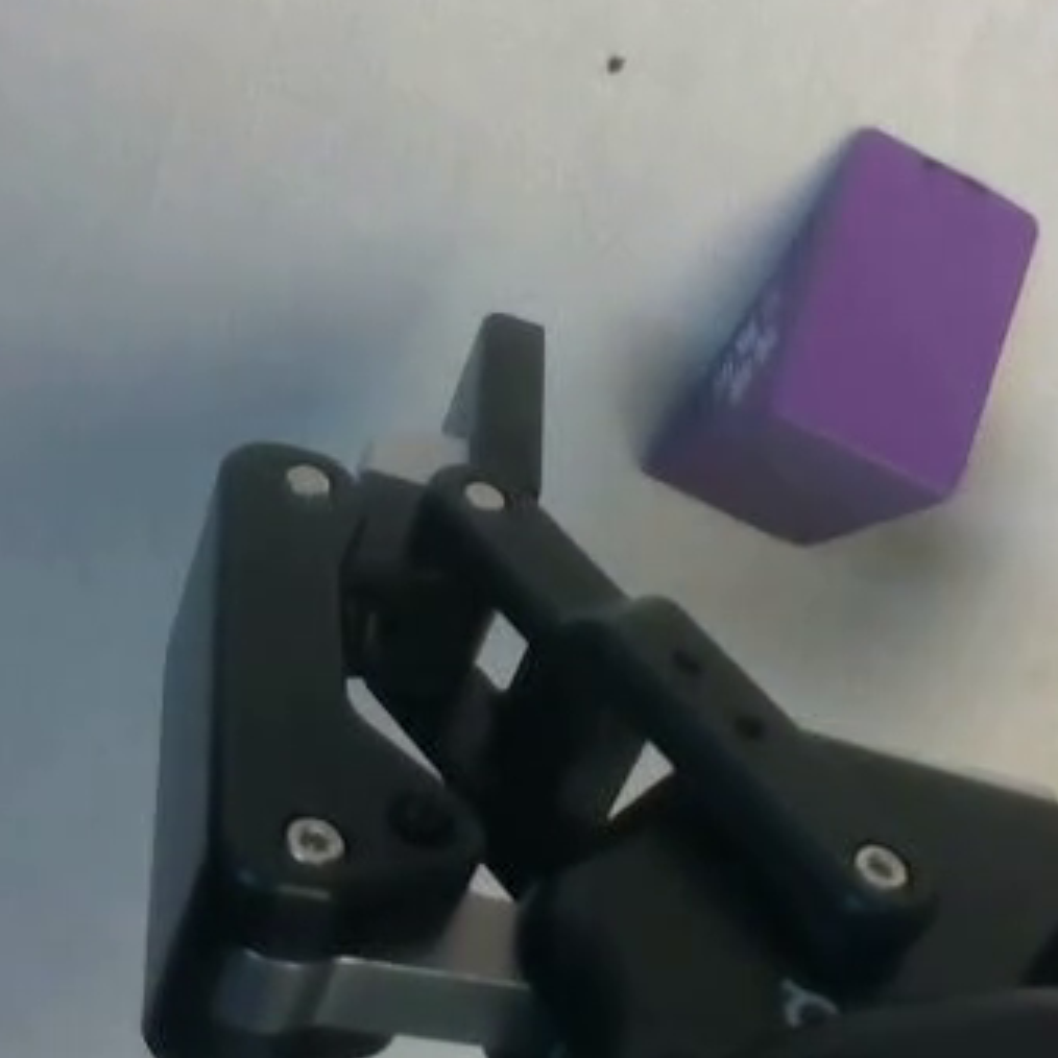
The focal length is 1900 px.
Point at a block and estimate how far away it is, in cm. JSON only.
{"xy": [846, 339], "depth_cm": 24.0}
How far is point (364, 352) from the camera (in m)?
0.27
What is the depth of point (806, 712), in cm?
30.7
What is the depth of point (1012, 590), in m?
0.29
